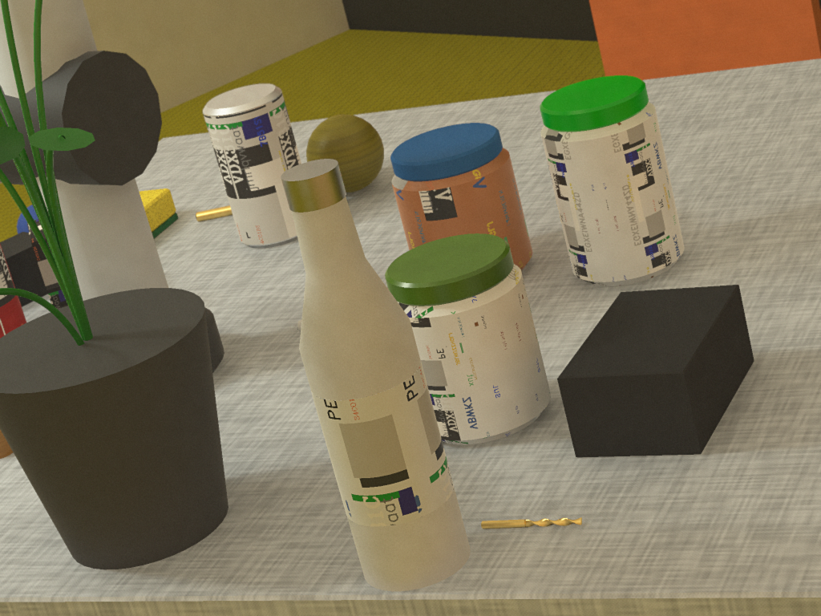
The ball near (x=349, y=149) vs the jar near (x=611, y=180): is the first one farther from the camera?
Yes.

Which of the spot at (x=573, y=341) or the spot at (x=361, y=87) is the shorter distance from the camera?
It's the spot at (x=573, y=341).

i need the depth for the spot at (x=475, y=46)
Answer in metres. A rough figure will do.
I'd estimate 5.3 metres.

From where this photo was taken, how far away is the spot at (x=450, y=180), in metres? A rough figure will do.
Close to 1.4 metres.

What's the distance from my viewpoint to the spot at (x=675, y=397), in metres? A rough figure will do.
Somewhere near 1.2 metres.

How far into the scene is the spot at (x=108, y=407), counting from the camera, in metres? A rough figure will do.
1.1 metres from the camera.

camera to the spot at (x=361, y=447) distance pls
Answer in metres. A rough figure will do.
The depth is 1.1 metres.

